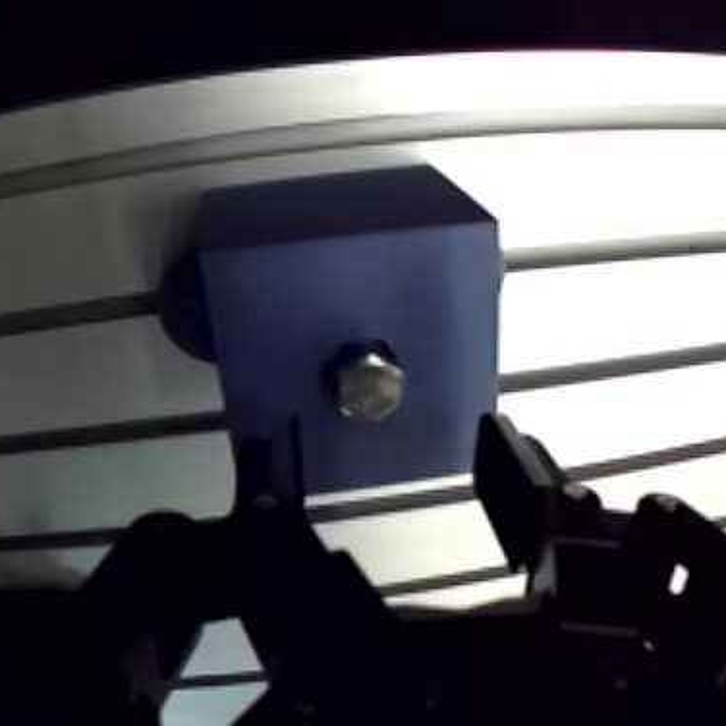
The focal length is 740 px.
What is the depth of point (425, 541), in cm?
30.9
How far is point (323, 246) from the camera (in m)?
0.176
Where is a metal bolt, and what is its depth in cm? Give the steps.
Location: (365, 371)
Edge pixels: (367, 344), (367, 421)
Size in the image = 421 - 344 = 77 px
Actual size: about 2.0 cm
Depth = focal length * actual size / size in the image = 740 * 2.0 / 77 = 19.2 cm
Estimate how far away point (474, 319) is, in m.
0.185
